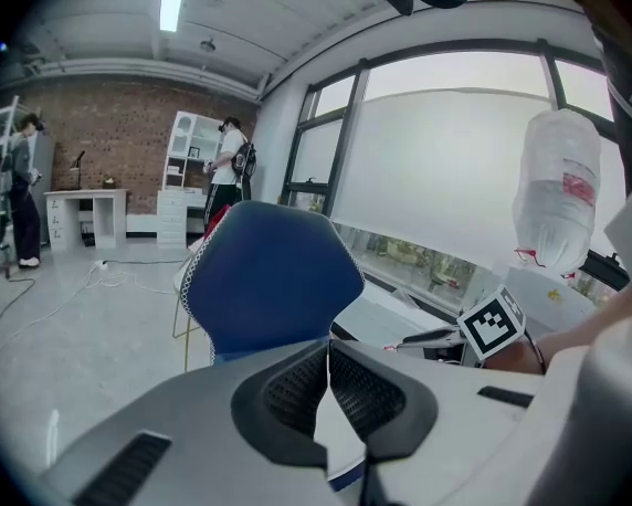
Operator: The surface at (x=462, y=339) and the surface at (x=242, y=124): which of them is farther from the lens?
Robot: surface at (x=242, y=124)
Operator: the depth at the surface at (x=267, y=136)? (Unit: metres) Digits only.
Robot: 2.210
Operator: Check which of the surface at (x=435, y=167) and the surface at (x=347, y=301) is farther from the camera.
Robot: surface at (x=435, y=167)
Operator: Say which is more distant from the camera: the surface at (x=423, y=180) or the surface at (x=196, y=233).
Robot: surface at (x=196, y=233)
